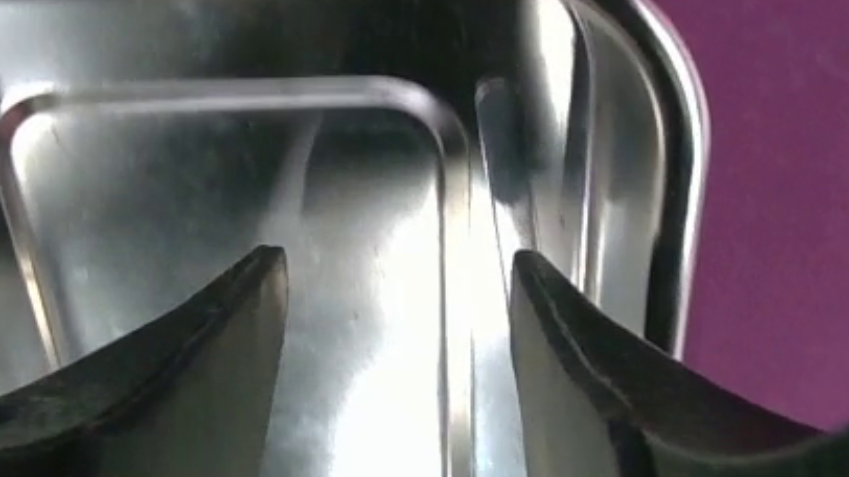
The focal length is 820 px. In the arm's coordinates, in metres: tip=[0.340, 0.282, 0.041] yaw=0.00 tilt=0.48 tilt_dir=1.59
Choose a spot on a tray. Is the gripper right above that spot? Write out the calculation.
Tray: at (26, 149)
Where the gripper would land: (400, 228)
Offset right in the picture ≈ -0.073 m
Offset up in the picture ≈ 0.016 m
Picture right, in the arm's axes = (cos(yaw), sin(yaw)) = (cos(0.00), sin(0.00)) = (1.000, 0.000)
Picture up, in the arm's axes = (-sin(yaw), cos(yaw)) = (0.000, 1.000)
Move = offset right × picture right + offset up × picture up = -0.073 × (1.000, 0.000) + 0.016 × (0.000, 1.000) = (-0.073, 0.016) m
Goal = tip + move = (0.340, 0.282) + (-0.073, 0.016) = (0.267, 0.298) m
Length of the move = √((-0.073)² + 0.016²) = 0.075 m
Lined up (within 0.02 m)? 0.075 ≥ 0.02, so no
